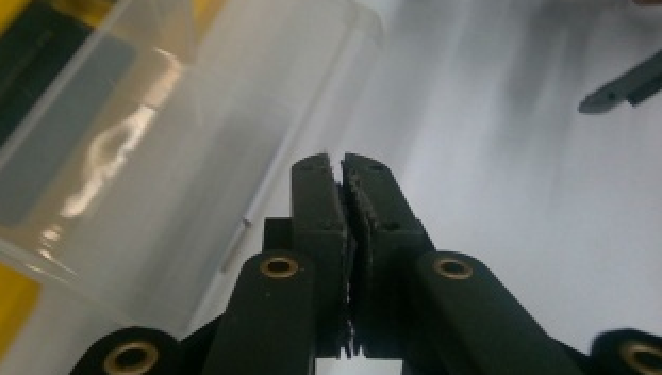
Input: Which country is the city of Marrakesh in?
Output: Marrakesh is in Morocco.
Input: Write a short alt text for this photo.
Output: A black gripper with brass-coloured rings points toward a pale surface beside a clear plastic container.
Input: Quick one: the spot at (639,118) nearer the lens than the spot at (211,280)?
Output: no
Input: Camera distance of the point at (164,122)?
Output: about 23.6 centimeters
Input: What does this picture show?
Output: A robot gripper's two black fingers are closed together over a pale surface, with a clear plastic container on the left and a dark, narrow object at the upper right.
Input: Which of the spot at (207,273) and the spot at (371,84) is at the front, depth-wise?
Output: the spot at (207,273)
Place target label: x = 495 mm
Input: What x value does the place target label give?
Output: The label gives an x value of 495 mm.
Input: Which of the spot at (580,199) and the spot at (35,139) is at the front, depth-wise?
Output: the spot at (35,139)
